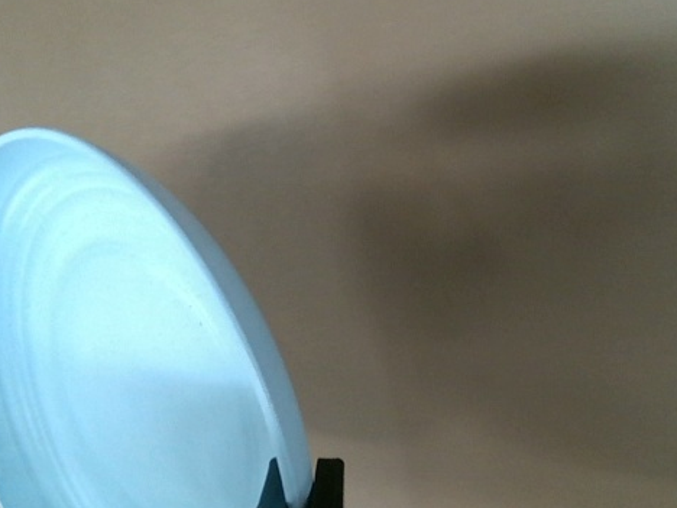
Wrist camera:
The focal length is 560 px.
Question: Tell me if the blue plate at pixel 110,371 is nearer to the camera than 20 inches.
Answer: Yes.

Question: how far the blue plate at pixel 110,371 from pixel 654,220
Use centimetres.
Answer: It's about 23.3 centimetres.

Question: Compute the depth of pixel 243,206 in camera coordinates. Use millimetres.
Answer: Somewhere near 336 millimetres.

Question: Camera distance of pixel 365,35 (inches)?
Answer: Roughly 10.5 inches.

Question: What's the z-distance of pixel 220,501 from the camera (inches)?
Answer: Its depth is about 8.2 inches.

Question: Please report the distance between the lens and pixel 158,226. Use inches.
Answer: I'd say 7.4 inches.

